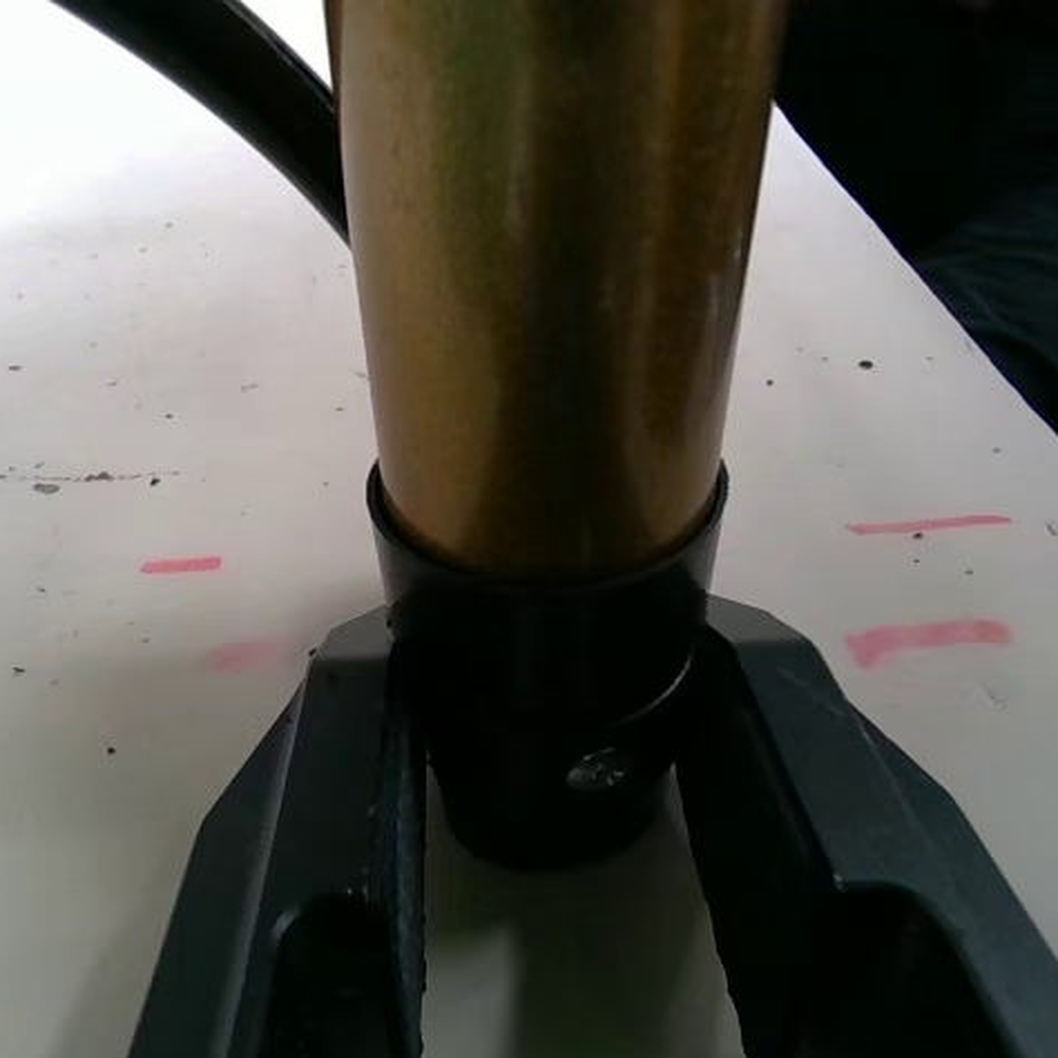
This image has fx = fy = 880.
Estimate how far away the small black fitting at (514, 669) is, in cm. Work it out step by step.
True size ≈ 2.5 cm
Endpoints: (394, 669), (687, 671)
Apparent size = √((687 − 394)² + (671 − 669)²) = 293 px
Depth = focal length × true size / apparent size = 880 × 2.5 / 293 = 7.5 cm
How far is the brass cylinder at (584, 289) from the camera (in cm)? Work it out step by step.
True size ≈ 2.6 cm
Endpoints: (358, 289), (739, 289)
Apparent size = 739 − 358 = 381 px
Depth = focal length × true size / apparent size = 880 × 2.6 / 381 = 6.0 cm
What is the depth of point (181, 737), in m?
0.105
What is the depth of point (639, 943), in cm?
8.7
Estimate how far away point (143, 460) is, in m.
0.142
